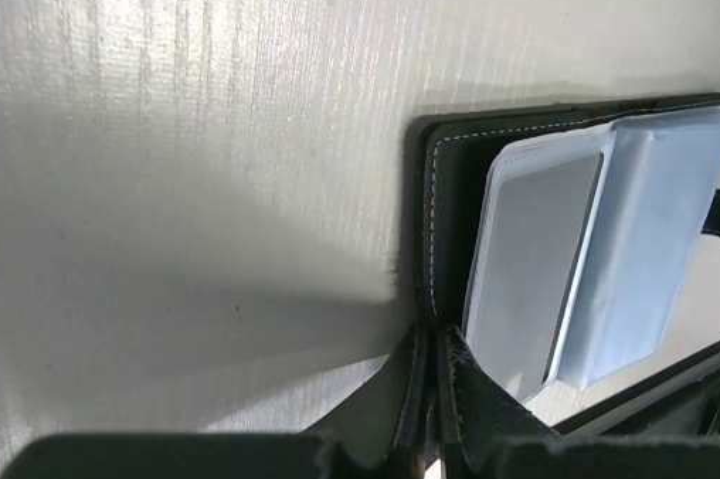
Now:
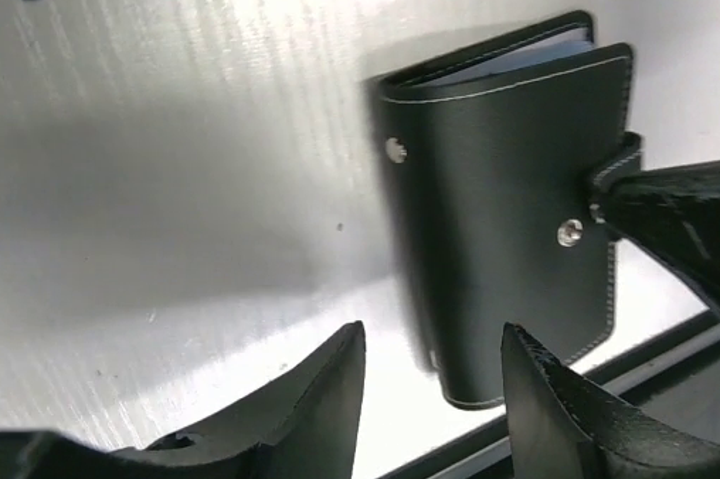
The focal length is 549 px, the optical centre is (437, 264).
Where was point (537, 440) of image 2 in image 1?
on the gripper
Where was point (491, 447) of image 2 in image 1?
hidden
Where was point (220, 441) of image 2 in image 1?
on the gripper
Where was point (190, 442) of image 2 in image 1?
on the gripper
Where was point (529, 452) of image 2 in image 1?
on the gripper
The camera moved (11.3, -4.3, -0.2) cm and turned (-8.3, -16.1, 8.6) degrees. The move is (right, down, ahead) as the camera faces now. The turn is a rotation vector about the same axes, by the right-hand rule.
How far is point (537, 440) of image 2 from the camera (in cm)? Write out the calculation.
In image 1: it moves with the camera, so can't triangulate
Depth ≈ 9.7 cm
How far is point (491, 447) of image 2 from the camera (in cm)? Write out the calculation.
In image 1: hidden, so can't triangulate
Depth ≈ 23.1 cm
